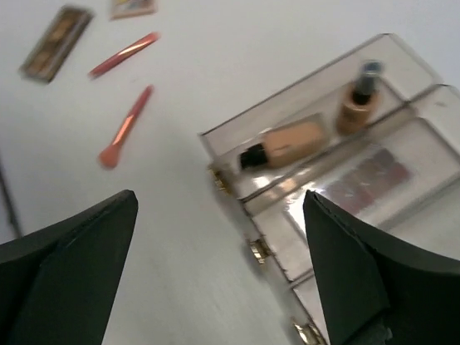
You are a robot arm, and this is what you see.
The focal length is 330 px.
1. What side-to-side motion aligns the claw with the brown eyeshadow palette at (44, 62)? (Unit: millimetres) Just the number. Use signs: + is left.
268
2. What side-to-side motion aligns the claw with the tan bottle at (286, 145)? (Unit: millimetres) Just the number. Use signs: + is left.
-59
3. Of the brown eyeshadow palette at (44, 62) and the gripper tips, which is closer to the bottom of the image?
the gripper tips
